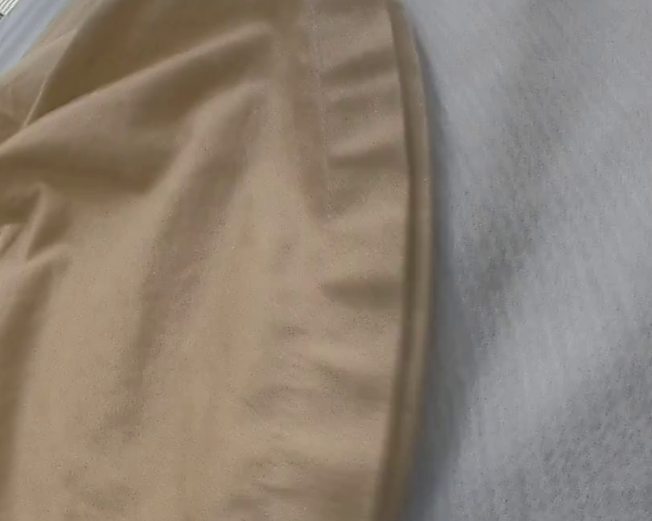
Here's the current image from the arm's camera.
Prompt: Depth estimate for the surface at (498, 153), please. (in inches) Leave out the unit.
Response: 3.4

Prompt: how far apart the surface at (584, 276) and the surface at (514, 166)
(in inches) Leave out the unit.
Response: 1.0

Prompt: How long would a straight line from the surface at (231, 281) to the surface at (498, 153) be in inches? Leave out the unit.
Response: 2.7

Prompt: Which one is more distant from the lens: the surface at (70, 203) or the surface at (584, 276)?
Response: surface at (70, 203)

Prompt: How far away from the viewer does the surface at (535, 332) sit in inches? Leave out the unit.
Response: 2.8

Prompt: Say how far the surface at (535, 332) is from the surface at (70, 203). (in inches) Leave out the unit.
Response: 6.5

